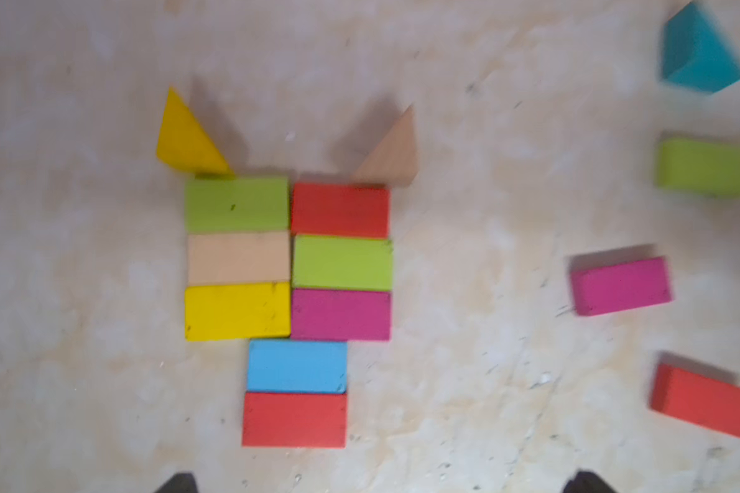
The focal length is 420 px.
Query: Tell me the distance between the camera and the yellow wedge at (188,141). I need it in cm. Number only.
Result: 23.7
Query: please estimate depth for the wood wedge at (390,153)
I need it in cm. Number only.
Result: 24.7
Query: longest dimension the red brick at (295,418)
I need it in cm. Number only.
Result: 6.0
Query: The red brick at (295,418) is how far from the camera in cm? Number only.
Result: 24.7
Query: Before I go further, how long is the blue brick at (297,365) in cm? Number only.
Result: 5.8
